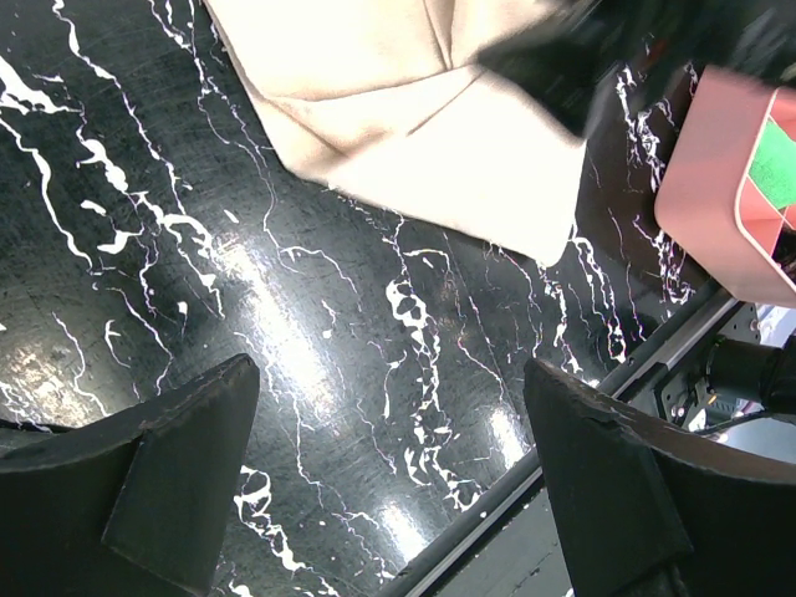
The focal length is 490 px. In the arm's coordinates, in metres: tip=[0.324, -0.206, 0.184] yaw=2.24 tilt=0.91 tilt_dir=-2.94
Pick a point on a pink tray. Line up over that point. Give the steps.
Pink tray: at (712, 208)
Going straight down, the gripper lands at: (255, 313)
Error right in the image ≈ 0.378 m
Error up in the image ≈ 0.085 m
Image right, in the arm's axes = (cos(yaw), sin(yaw)) = (cos(2.24), sin(2.24)) = (-0.620, 0.784)
Image up, in the arm's axes = (-sin(yaw), cos(yaw)) = (-0.784, -0.620)
Move = error right × image right + error up × image up = 0.378 × (-0.620, 0.784) + 0.085 × (-0.784, -0.620) = (-0.301, 0.244) m
New position = tip + move = (0.324, -0.206) + (-0.301, 0.244) = (0.023, 0.038) m
Length of the move = √((-0.301)² + 0.244²) = 0.387 m
Lined up before moving (within 0.02 m)? 0.387 ≥ 0.02, so no
